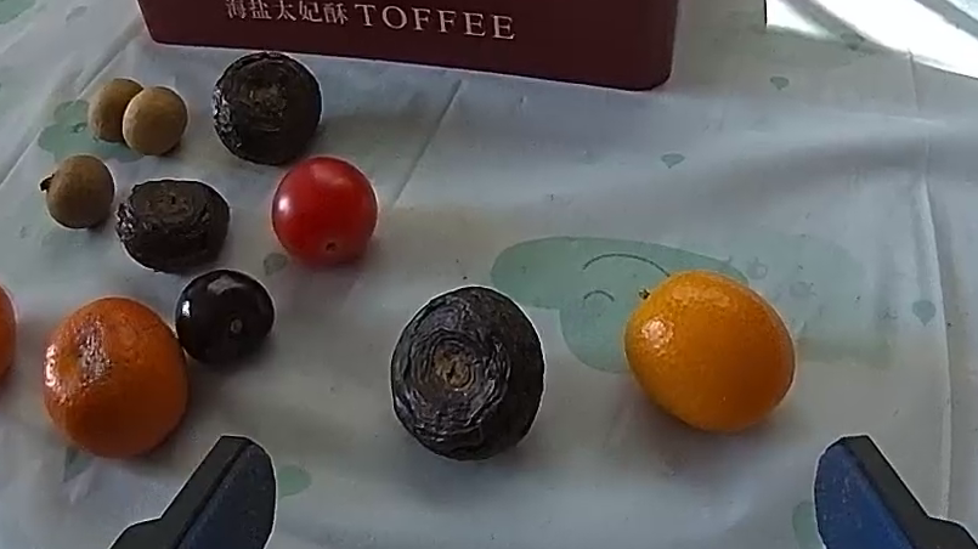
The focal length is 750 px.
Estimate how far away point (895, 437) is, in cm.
17.5
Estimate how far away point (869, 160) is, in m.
0.242
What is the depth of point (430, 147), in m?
0.246
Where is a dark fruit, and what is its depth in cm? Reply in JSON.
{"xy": [465, 371], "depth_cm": 16.6}
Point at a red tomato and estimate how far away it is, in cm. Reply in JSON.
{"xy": [323, 201], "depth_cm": 20.0}
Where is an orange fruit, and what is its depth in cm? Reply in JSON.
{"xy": [708, 349], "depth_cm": 16.3}
